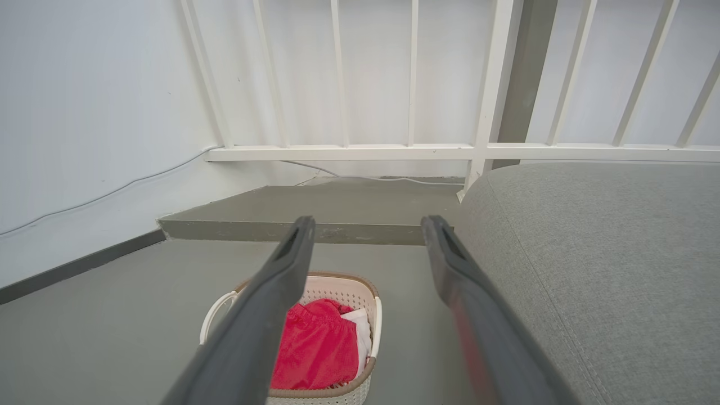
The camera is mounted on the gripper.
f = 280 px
How far away from the viewer does the laundry basket at pixel [360, 296] sit? [mm]
=> 550
Depth to pixel [260, 134], please. [mm]
=> 978
I need to know: is pixel [260, 174] over 700 millimetres from the camera? (yes/no)
=> yes
How far from the camera would you say pixel [55, 97] is? [mm]
=> 631
Is pixel [516, 221] out past 780 millimetres from the camera? (yes/no)
=> no
How much distance separates the camera from pixel [217, 113]? [mm]
=> 839
